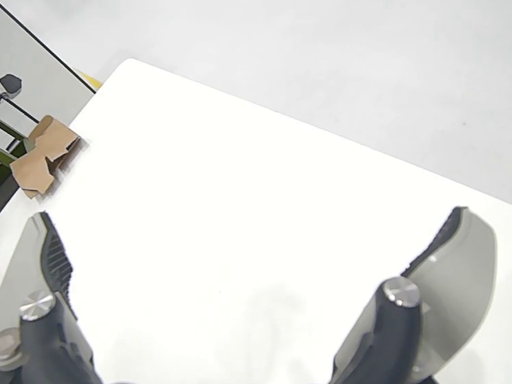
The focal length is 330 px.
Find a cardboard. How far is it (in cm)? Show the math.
Location: (53, 139)
Edge pixels: (22, 189), (62, 124)
Apparent span = √((62 - 22)² + (189 - 124)²) = 76 px
Real span ≈ 15.1 cm
Distance = focal length × real span / apparent span = 330 × 15.1 / 76 = 65.6 cm
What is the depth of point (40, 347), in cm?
7.0
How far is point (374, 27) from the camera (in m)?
1.266
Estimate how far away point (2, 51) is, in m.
1.467
